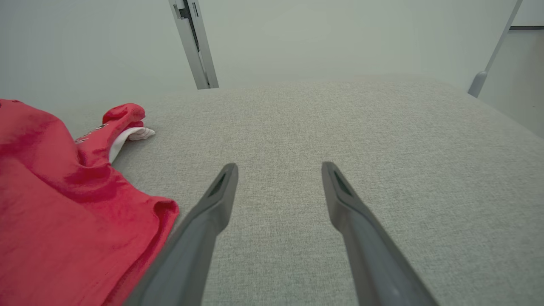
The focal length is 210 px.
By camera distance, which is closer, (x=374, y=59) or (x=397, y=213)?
(x=397, y=213)

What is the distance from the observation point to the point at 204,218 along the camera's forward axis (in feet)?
0.244

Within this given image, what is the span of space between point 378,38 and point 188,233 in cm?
77.3

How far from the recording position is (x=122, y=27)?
599 mm

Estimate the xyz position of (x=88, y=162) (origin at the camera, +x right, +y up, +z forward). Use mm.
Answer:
(-180, -10, 201)

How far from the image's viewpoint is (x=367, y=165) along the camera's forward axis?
0.692 ft

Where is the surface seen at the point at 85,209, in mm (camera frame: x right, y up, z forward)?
(-159, -49, 174)

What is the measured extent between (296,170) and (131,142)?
0.716 ft

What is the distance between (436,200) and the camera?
0.577 ft

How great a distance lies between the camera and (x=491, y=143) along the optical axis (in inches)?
8.91

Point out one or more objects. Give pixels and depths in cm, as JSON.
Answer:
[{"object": "garment", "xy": [55, 191], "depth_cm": 16.8}]

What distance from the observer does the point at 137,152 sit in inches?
9.91

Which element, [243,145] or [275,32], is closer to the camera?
[243,145]

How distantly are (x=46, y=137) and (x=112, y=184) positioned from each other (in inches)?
3.29

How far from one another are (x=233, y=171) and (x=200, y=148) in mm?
162

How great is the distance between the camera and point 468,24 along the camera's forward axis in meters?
0.612

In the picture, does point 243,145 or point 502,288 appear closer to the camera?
point 502,288

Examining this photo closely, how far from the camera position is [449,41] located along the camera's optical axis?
0.643m
